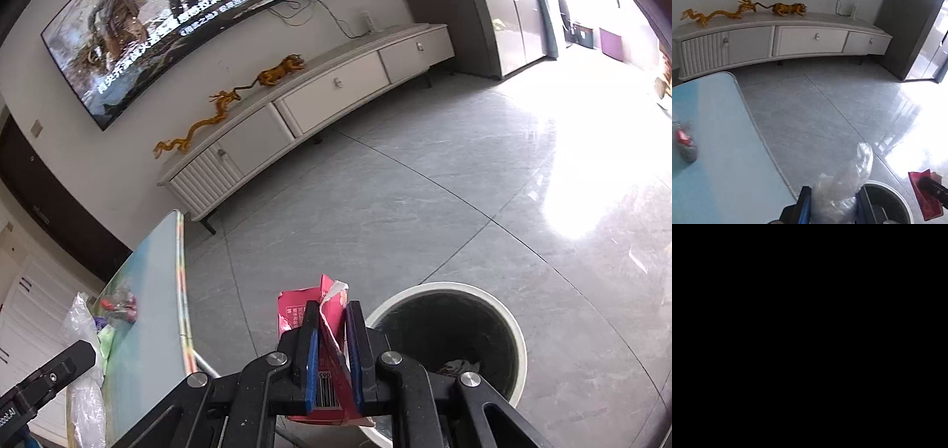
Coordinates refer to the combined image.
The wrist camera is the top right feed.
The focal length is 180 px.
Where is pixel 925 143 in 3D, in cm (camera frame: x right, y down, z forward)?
(78.5, 19.0, 102.6)

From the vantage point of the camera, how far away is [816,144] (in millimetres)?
860

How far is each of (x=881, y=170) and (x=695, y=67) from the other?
1.205 meters

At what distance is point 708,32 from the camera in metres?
0.825

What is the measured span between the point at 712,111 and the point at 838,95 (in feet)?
3.284

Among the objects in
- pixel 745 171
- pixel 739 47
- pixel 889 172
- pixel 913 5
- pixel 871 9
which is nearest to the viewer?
pixel 745 171

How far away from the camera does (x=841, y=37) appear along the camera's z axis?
1.350 meters

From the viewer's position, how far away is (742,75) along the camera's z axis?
122.2 centimetres

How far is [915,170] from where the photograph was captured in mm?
834

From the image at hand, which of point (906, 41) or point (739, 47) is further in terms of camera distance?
point (906, 41)

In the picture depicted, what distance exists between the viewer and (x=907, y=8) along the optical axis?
4.470 feet

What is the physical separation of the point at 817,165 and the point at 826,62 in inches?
42.27

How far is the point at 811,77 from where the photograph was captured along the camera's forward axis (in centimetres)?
133.3

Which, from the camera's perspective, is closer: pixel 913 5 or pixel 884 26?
pixel 913 5

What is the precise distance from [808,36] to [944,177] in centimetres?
131.0

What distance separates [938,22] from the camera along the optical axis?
1.194m

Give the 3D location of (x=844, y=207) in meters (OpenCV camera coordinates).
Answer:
(0.020, 0.055, 0.093)
